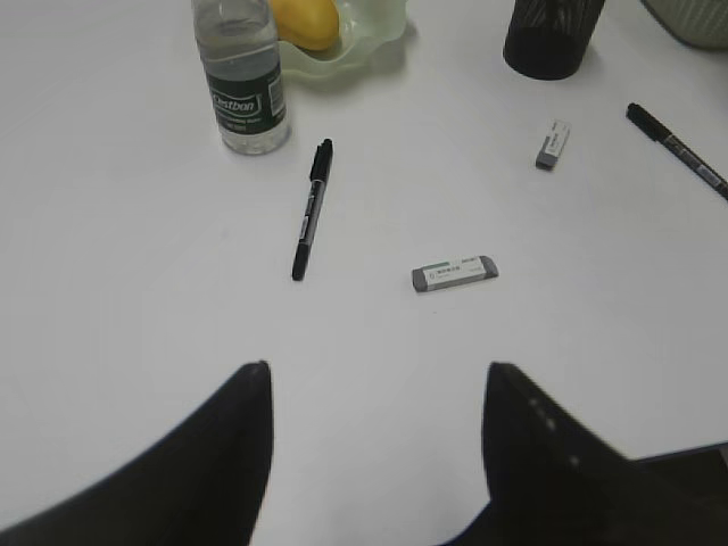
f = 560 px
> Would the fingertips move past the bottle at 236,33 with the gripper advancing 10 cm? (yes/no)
no
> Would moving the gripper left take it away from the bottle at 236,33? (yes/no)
no
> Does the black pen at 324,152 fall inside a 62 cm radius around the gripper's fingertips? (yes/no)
yes
